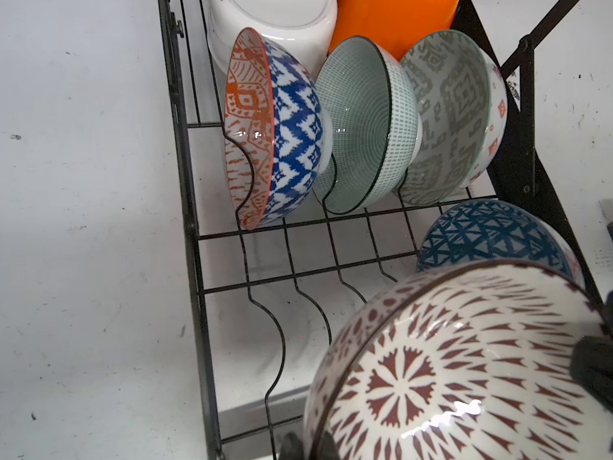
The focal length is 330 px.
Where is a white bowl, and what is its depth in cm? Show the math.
Position in the image: (283, 3)
Endpoints: (208, 21), (334, 25)
Apparent size = √((334 - 208)² + (25 - 21)²) = 126 px
Actual size ≈ 9.7 cm
Distance = focal length × actual size / apparent size = 330 × 9.7 / 126 = 25.4 cm
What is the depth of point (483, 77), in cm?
20.9
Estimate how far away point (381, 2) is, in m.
0.259
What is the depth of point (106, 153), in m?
0.267
